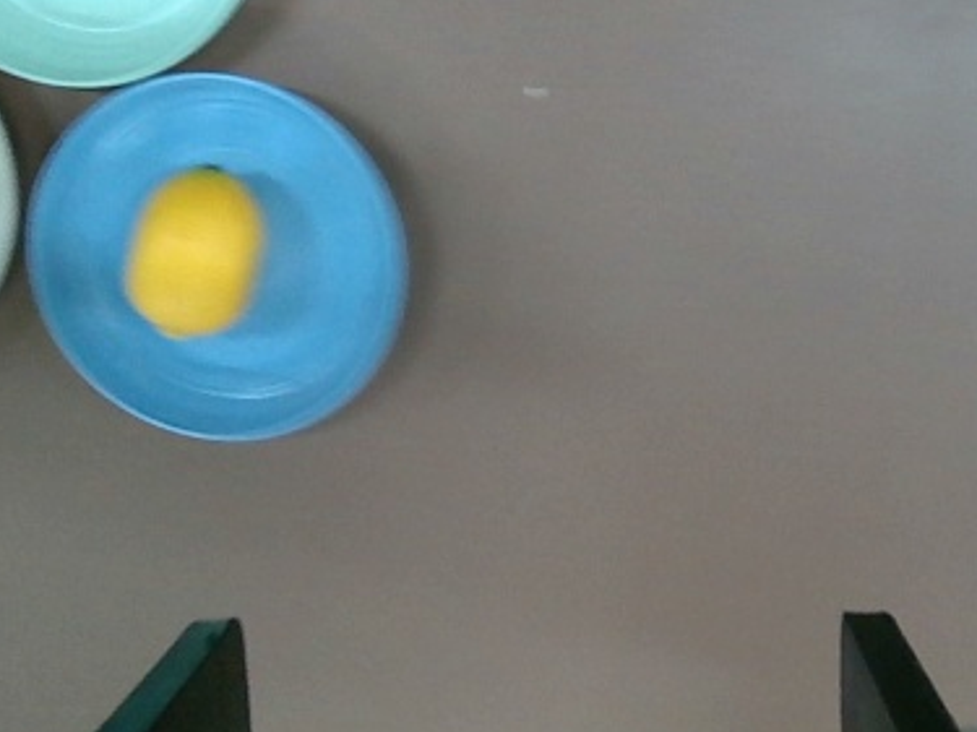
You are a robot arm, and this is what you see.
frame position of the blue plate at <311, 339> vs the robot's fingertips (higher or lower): higher
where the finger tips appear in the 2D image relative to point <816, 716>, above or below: above
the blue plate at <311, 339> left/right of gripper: left
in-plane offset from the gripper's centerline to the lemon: left: 190 millimeters, up: 33 millimeters
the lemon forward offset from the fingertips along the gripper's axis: 338 millimeters
